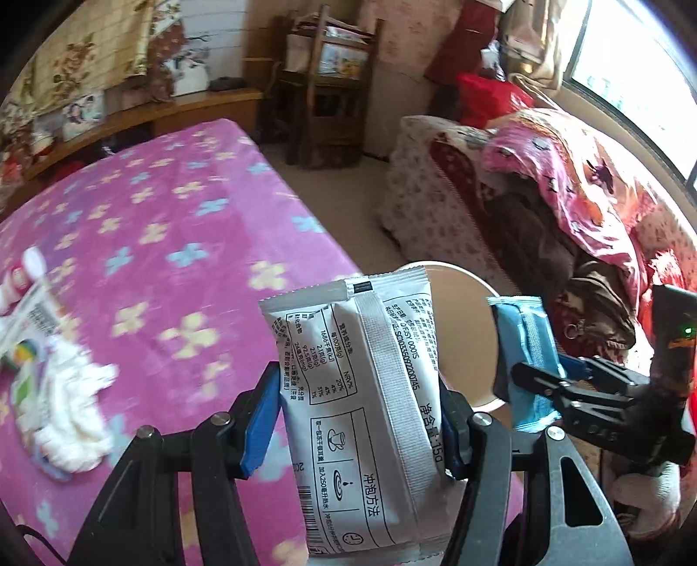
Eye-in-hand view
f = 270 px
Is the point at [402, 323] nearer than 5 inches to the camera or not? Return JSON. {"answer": true}
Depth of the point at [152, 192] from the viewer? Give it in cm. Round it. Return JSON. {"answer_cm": 30}
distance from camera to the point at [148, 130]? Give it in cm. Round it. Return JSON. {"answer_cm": 80}
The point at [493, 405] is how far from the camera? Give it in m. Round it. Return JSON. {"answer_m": 0.30}
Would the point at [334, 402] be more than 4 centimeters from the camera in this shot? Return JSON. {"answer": true}
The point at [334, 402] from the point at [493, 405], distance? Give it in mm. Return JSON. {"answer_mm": 312}
